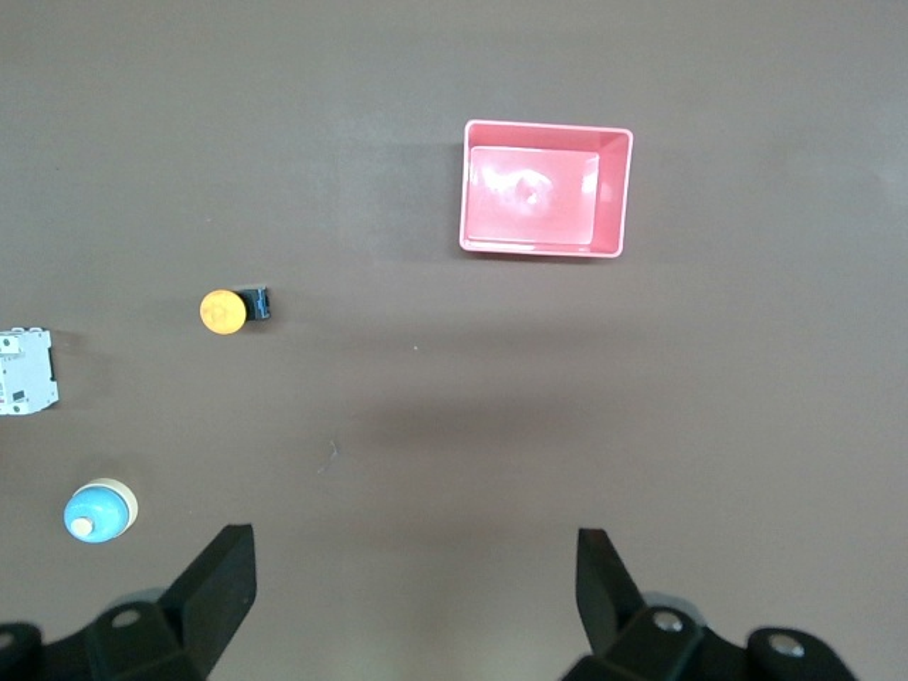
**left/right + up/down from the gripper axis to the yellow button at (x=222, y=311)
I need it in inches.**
It's 7.5 in left and 2.0 in up.

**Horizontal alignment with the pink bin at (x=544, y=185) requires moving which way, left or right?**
Right!

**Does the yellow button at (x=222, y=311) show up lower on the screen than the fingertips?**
No.

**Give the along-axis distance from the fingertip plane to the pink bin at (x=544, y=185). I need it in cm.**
39.8 cm along the approach axis.

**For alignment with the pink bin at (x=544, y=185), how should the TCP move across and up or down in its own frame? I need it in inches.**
Go 3.9 in right and 6.7 in up.

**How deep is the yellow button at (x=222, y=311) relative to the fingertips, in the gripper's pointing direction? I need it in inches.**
Roughly 12.5 in.

